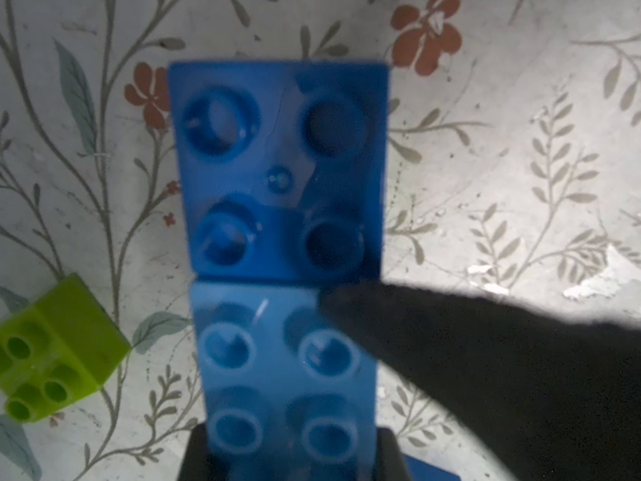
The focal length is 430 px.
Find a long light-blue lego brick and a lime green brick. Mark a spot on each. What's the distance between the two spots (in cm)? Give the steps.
Long light-blue lego brick: pixel (290, 378), depth ≈ 7.2 cm
Lime green brick: pixel (53, 352), depth ≈ 12.9 cm
Difference across the image ≈ 7.9 cm
Depth difference = 12.9 - 7.2 = 5.7 cm
Distance = sqrt(difference across the image^2 + depth difference^2) = sqrt(7.9^2 + 5.7^2) = 9.7 cm
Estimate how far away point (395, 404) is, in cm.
14.7
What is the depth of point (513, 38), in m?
0.107
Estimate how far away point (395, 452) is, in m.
0.078
